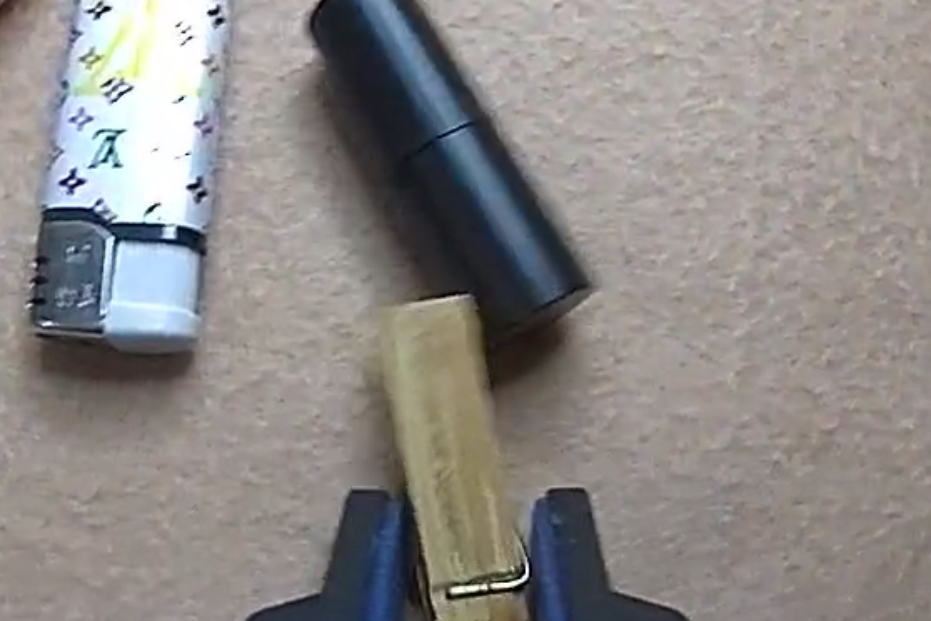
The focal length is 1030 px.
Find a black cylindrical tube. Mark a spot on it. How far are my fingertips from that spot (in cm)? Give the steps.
Where the fingertips would meet: at (472, 537), depth: about 12.9 cm
Black cylindrical tube: at (451, 151), depth: about 13.3 cm
Ahead = object depth - fingertip depth = 13.3 - 12.9 = 0.4 cm
Right of the fingertips: about -0.3 cm
Down from the fingertips: about -5.0 cm
Straight-line distance = sqrt(ahead^2 + right^2 + down^2) = sqrt(0.4^2 + (-0.3)^2 + (-5.0)^2) = 5.0 cm
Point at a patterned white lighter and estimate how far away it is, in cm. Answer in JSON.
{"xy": [139, 84], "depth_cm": 13.6}
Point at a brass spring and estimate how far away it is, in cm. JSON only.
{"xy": [484, 586], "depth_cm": 12.1}
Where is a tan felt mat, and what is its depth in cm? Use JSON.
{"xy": [876, 184], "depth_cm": 15.1}
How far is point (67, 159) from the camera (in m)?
0.132
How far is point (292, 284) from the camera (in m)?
0.140
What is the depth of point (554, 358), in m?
0.140
